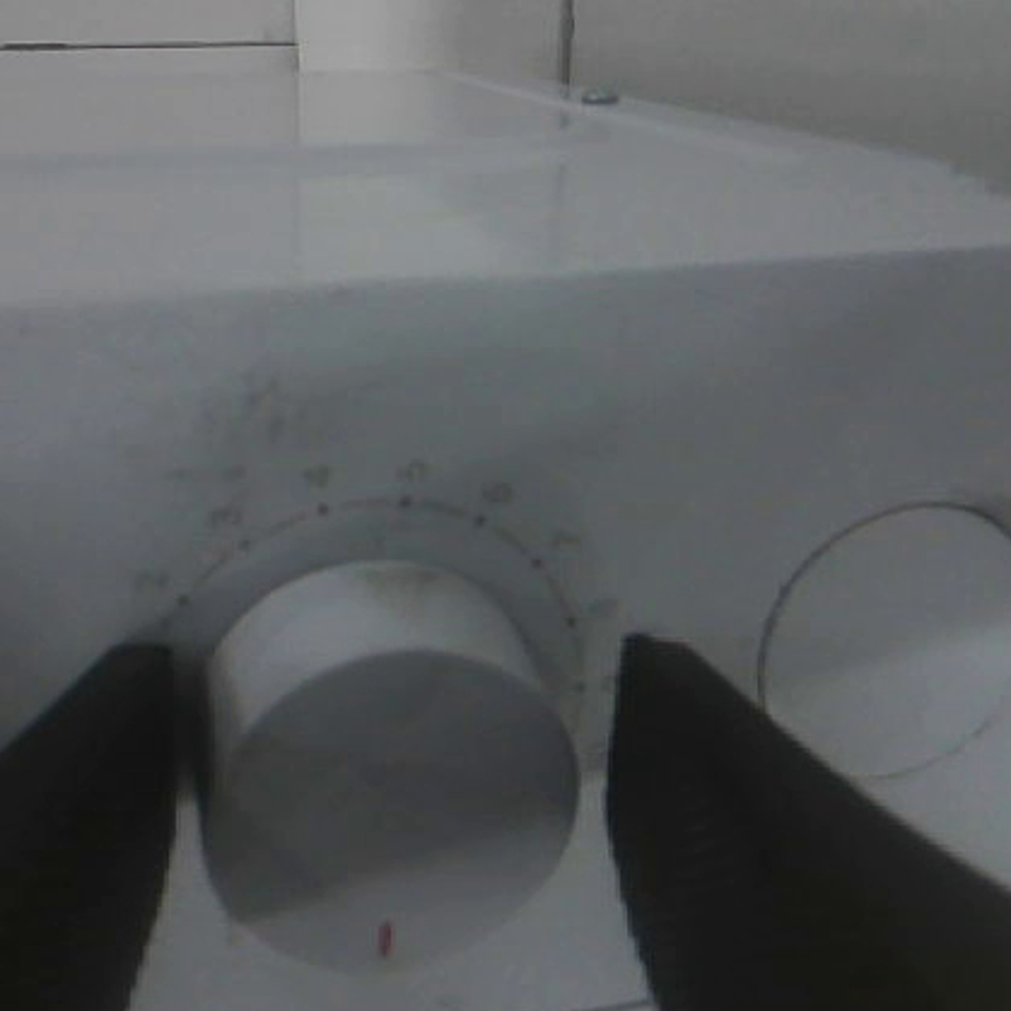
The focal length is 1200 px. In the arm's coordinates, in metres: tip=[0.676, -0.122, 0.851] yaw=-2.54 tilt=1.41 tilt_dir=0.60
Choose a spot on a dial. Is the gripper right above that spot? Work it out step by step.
Dial: at (382, 611)
Spot straight below the gripper: (387, 731)
Offset right in the image: about 0.002 m
Offset up in the image: about 0.015 m
Image right, in the arm's axes = (cos(yaw), sin(yaw)) = (cos(-2.54), sin(-2.54)) = (-0.824, -0.566)
Image up, in the arm's axes = (-sin(yaw), cos(yaw)) = (0.566, -0.824)
Move = offset right * image right + offset up * image up = 0.002 * (-0.824, -0.566) + 0.015 * (0.566, -0.824) = (0.007, -0.013) m
Target = tip + move = (0.676, -0.122) + (0.007, -0.013) = (0.683, -0.135) m
Distance to move = sqrt(0.007^2 + (-0.013)^2) = 0.015 m
Lined up (within 0.02 m)? 0.015 < 0.02, so yes
